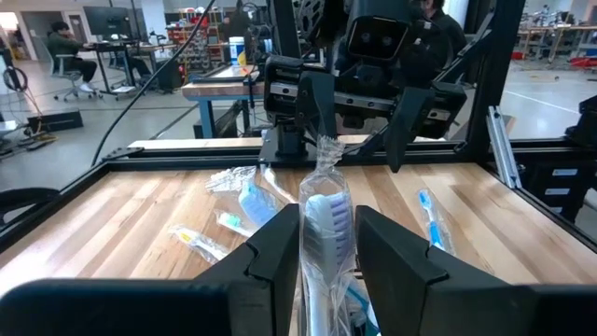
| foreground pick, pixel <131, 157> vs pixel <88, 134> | pixel <131, 157> |
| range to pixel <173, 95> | 4.87 meters |
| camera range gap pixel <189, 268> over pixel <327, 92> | 0.10 meters |
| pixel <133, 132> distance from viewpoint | 3.44 meters |
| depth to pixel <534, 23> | 4.93 meters |
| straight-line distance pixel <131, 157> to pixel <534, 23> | 6.49 meters |
